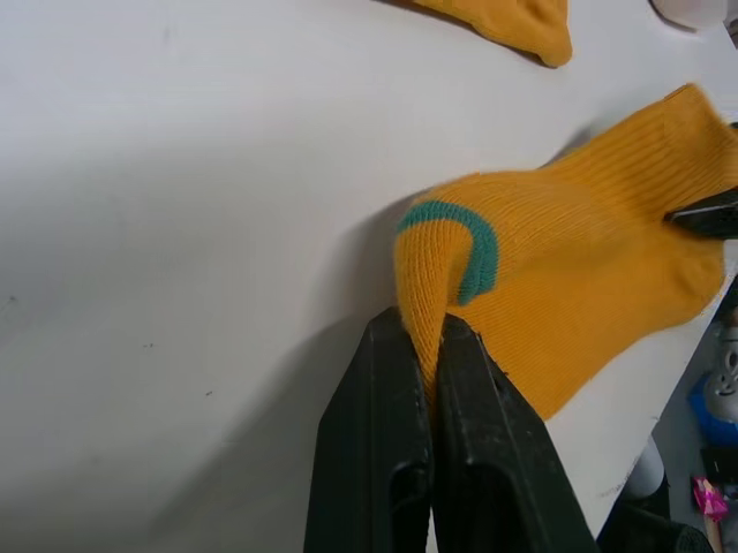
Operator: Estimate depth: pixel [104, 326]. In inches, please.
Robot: 2.9
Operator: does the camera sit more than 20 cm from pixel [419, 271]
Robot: No.
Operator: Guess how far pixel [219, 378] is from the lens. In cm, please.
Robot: 8.3
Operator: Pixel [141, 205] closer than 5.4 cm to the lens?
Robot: No.
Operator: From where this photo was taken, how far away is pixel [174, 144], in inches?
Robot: 3.5
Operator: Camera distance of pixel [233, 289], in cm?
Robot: 8.8
